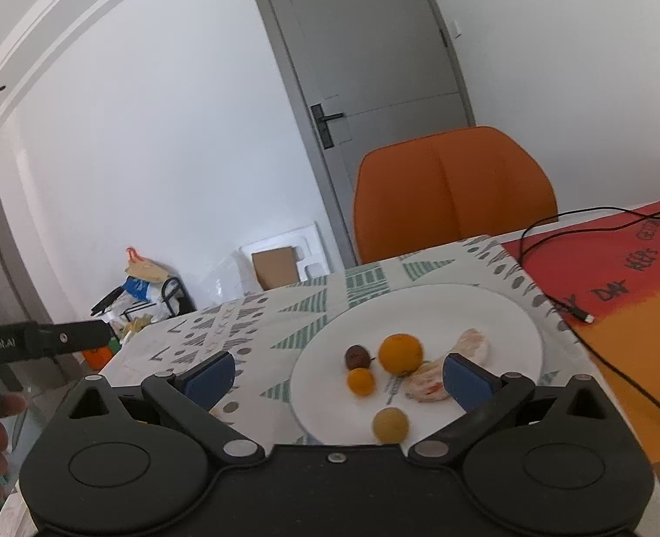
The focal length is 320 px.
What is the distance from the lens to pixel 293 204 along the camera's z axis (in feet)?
5.63

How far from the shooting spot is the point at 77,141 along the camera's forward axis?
158.4 cm

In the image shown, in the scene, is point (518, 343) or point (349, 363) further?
point (349, 363)

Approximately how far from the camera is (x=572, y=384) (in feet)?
0.22

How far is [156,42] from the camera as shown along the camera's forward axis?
135.9 cm

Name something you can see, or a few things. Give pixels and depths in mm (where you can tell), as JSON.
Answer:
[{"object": "white plate", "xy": [480, 306], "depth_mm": 281}, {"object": "yellowish round fruit", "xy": [390, 424], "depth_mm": 204}, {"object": "peeled pale segment", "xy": [471, 343], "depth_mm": 254}, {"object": "black cable", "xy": [569, 234]}, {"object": "small orange fruit", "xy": [361, 381], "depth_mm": 256}, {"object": "small dark fruit", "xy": [357, 356], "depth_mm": 288}]

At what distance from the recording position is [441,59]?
135.6cm

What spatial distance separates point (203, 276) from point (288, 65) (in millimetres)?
1310

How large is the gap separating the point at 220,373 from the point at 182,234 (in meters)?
1.92

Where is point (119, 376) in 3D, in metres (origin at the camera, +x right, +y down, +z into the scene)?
(-0.348, 0.174, 0.434)

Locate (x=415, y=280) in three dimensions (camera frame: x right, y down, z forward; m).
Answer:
(0.112, 0.016, 0.414)

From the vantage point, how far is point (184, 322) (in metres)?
0.55

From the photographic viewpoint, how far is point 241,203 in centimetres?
172.9

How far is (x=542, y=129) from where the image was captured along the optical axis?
0.89m

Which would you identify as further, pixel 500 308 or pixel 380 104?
pixel 380 104

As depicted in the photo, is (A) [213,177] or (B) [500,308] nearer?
(B) [500,308]

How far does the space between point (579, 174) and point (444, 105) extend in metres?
0.90

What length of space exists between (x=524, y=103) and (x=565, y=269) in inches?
37.69
